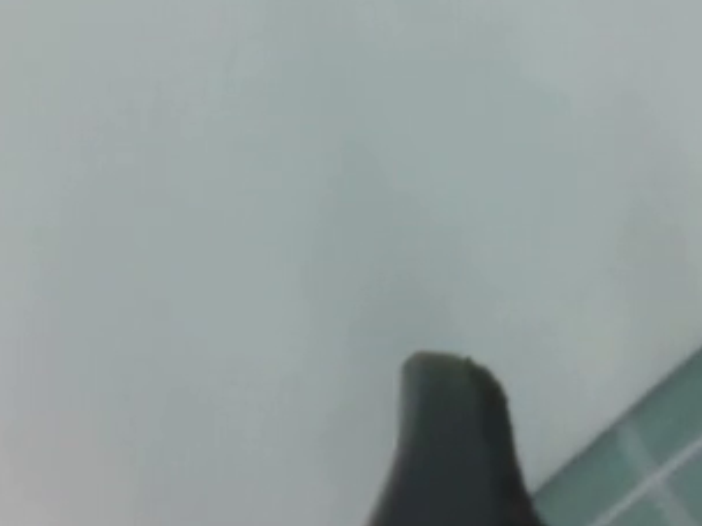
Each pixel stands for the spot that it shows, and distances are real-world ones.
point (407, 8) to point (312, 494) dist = 16.4 centimeters
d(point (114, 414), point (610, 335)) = 14.2 centimeters
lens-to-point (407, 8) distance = 30.6 centimeters
